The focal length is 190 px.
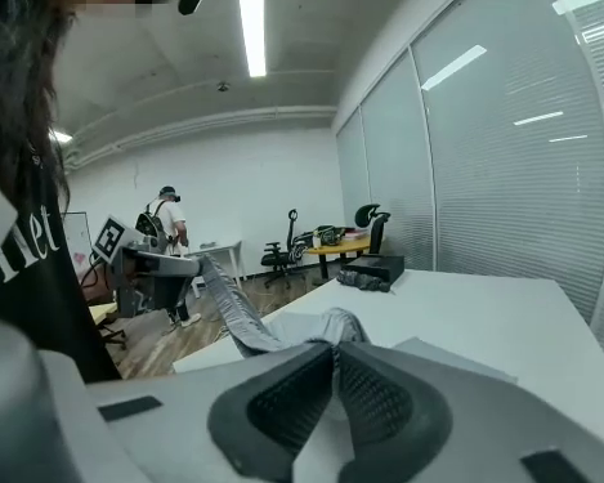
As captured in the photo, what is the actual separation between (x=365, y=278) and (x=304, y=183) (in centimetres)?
276.4

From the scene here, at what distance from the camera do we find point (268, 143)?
10.423 ft

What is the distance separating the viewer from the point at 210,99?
2.812 m

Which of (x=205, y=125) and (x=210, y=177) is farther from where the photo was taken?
(x=210, y=177)

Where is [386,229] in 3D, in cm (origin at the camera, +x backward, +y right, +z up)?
(-196.2, 90.9, 12.8)

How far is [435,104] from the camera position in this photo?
3.162 feet

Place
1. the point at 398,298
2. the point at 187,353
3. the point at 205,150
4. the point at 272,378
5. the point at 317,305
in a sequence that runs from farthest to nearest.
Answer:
the point at 205,150, the point at 187,353, the point at 317,305, the point at 398,298, the point at 272,378

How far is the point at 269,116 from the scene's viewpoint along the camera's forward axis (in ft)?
9.232

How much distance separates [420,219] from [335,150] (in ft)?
7.715

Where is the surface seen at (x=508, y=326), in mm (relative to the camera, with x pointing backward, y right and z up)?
(-312, 527, -229)

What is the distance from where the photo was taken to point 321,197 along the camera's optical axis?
3303 millimetres

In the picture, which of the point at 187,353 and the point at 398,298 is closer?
the point at 398,298

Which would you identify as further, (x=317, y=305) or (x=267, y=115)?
(x=267, y=115)

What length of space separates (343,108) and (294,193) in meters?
1.550

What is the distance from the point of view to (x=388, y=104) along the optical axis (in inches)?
58.83

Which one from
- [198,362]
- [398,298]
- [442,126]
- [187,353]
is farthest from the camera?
[187,353]

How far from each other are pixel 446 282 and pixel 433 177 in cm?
88.3

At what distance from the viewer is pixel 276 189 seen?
10.753 ft

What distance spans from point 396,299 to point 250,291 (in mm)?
2578

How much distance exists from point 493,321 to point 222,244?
3507mm

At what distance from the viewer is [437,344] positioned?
36.4cm

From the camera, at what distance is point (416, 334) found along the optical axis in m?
0.424

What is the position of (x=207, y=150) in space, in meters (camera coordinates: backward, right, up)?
(-3.131, -1.649, 1.544)
